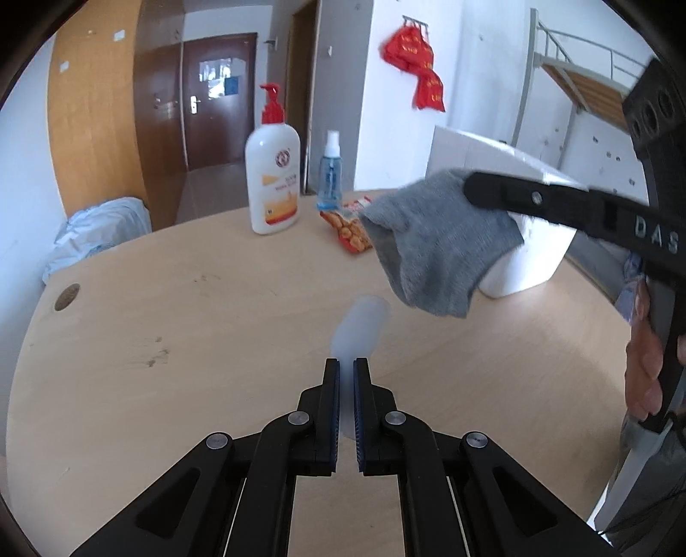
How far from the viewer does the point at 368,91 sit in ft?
3.825

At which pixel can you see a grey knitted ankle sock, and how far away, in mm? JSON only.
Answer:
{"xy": [437, 252], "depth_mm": 125}

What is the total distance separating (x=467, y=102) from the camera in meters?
1.427

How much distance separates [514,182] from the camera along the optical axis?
0.094 metres

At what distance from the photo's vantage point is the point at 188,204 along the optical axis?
2.119 m

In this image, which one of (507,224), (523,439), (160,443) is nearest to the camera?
(507,224)

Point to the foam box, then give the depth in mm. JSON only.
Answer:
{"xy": [527, 257], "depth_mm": 238}

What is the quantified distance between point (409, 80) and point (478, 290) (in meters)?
1.629

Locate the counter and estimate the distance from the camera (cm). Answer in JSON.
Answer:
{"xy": [172, 300], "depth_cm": 23.9}

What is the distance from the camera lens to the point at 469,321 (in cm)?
24.9

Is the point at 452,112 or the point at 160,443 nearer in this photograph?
the point at 160,443

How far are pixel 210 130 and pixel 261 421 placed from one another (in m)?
3.954

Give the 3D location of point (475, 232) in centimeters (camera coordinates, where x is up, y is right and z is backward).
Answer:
(3.3, 6.6, -11.8)

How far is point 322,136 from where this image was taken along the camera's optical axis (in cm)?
175.4

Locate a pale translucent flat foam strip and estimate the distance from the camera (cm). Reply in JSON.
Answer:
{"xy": [360, 325], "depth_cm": 14.3}

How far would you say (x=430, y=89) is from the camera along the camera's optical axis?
119.0cm

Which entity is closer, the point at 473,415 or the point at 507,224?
the point at 507,224

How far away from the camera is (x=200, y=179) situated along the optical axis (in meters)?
2.682

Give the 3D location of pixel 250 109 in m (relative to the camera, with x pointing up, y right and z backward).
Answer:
(2.630, -1.313, -2.819)

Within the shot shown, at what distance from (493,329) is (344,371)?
7.68 inches

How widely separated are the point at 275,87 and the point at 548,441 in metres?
0.449
